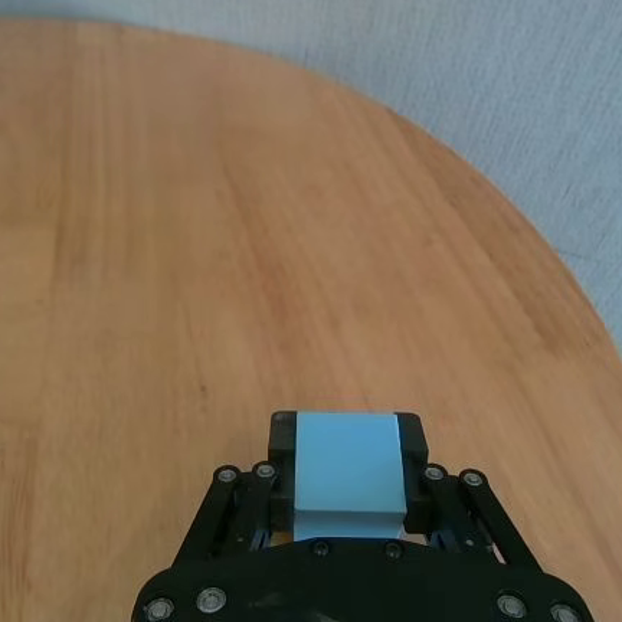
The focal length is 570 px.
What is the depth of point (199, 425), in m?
0.196
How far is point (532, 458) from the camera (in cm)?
19.7
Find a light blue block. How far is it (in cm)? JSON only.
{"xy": [349, 452], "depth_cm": 14.9}
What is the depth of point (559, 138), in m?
0.404
